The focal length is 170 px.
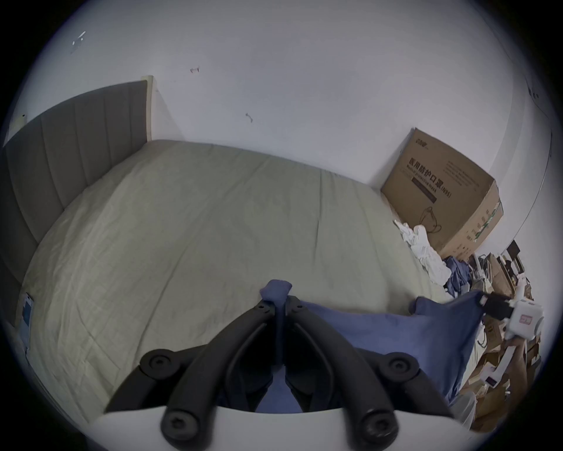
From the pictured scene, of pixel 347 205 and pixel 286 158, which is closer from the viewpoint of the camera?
pixel 347 205

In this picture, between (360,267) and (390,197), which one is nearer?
(360,267)

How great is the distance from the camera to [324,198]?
2.074ft

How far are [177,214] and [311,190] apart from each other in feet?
1.59

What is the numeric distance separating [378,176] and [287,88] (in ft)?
2.53

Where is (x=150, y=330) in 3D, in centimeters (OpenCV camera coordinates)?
(-21.3, 17.0, 18.0)

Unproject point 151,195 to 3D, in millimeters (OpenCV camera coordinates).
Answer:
(-382, -91, 388)

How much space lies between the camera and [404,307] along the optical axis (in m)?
0.35

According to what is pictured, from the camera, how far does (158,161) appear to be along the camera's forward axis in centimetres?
52.8

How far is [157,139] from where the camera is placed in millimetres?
698

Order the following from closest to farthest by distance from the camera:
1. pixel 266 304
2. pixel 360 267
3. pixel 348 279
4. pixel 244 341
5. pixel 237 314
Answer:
pixel 244 341
pixel 266 304
pixel 237 314
pixel 348 279
pixel 360 267

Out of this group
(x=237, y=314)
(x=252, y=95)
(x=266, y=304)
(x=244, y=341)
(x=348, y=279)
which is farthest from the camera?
(x=252, y=95)

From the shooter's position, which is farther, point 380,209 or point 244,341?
point 380,209

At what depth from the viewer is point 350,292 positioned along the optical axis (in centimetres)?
35.0

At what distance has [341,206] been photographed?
62.5cm

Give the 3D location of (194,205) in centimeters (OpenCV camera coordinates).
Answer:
(-23.6, -5.5, 40.9)

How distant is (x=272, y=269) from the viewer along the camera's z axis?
343 millimetres

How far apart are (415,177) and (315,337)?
1038mm

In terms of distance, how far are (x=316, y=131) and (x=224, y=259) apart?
781mm

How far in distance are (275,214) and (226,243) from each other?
173mm

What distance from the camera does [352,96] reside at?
62.9 cm

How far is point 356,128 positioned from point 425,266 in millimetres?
762

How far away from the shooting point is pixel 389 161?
87.6cm
